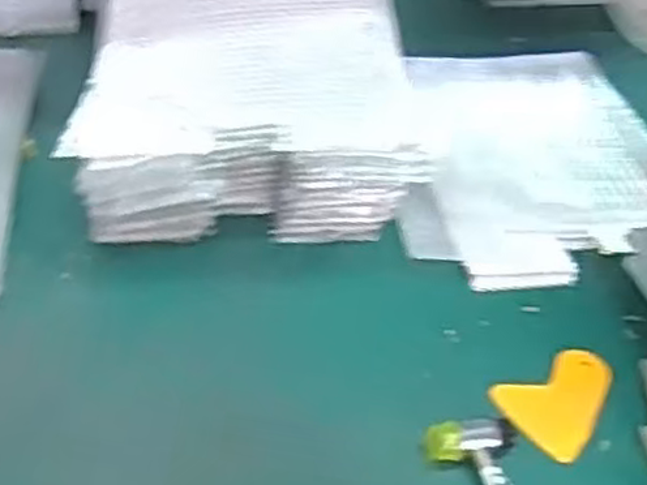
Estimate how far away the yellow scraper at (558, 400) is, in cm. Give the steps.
Endpoints: (493, 384), (571, 463)
Real span ~ 8.5 cm
Span in the image = sqrt((571 - 493)**2 + (463 - 384)**2) = 111 px
Focal length ~ 880 px
Distance = focal length * real span / span in the image = 880 * 8.5 / 111 = 67.4 cm
